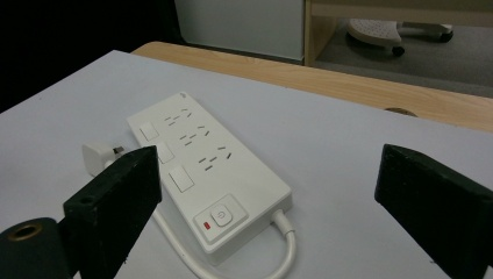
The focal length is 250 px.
What gripper opening do I need for the white power strip located at (228, 193)? (Unit: inches) Round it. About 3 inches.
Is the white plug located at (100, 154) or the white power strip located at (228, 193) the nearer one? The white power strip.
